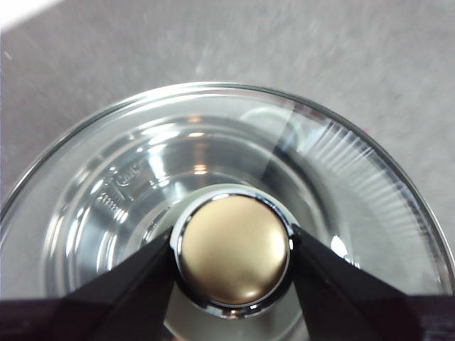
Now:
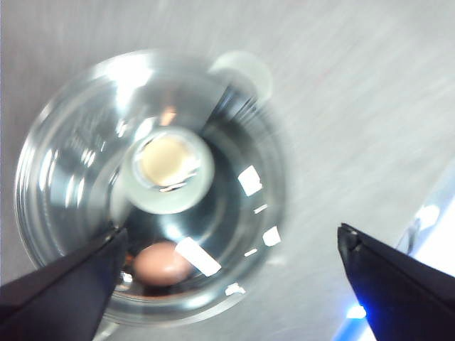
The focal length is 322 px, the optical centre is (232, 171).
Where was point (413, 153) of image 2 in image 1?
out of view
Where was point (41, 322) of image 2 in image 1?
on the gripper
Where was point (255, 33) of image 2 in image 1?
[295, 87]
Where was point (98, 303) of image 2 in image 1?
on the gripper
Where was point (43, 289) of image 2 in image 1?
on the gripper
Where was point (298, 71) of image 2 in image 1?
hidden
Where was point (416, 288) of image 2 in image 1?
on the gripper
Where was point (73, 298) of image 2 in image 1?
on the gripper
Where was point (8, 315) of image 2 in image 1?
on the gripper
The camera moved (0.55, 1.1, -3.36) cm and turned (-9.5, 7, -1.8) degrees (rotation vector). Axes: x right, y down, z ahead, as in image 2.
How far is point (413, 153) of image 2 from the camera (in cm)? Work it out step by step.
In image 1: out of view, so can't triangulate
Depth ≈ 51.0 cm
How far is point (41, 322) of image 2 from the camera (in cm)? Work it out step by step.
In image 1: it moves with the camera, so can't triangulate
Depth ≈ 8.2 cm
